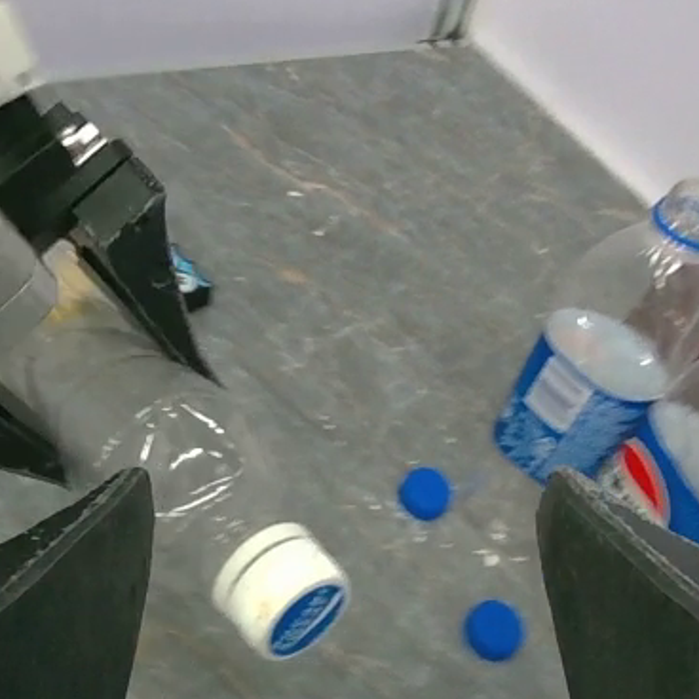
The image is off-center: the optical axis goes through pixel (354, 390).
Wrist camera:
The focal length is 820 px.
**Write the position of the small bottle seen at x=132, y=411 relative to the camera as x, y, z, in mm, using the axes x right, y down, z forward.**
(-63, 6, 233)

